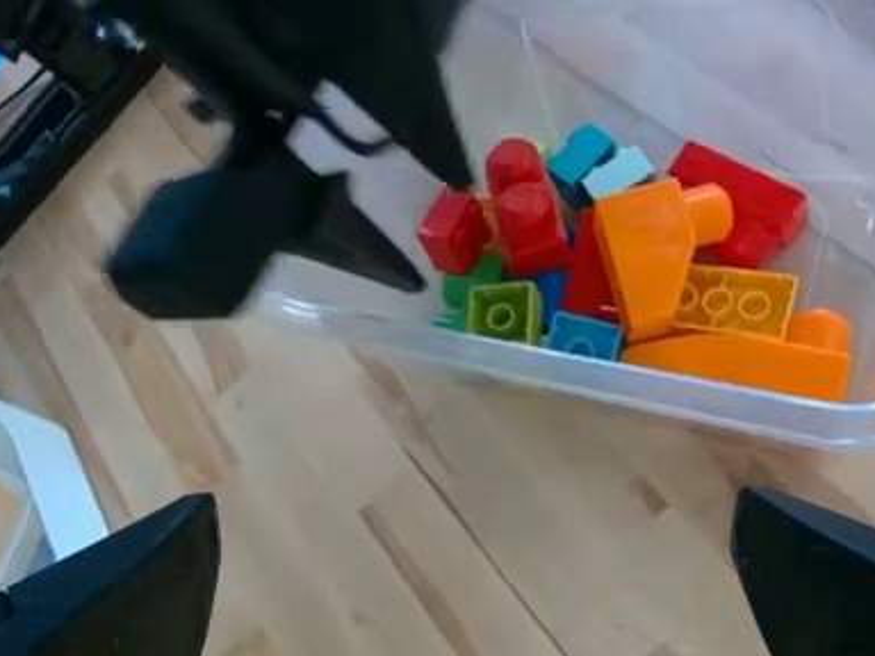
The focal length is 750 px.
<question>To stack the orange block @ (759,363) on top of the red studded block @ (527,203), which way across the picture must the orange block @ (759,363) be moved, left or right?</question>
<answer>left</answer>
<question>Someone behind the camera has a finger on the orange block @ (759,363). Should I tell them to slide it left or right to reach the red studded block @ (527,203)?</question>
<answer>left</answer>
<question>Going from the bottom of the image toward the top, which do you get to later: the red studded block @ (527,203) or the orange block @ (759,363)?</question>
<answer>the red studded block</answer>
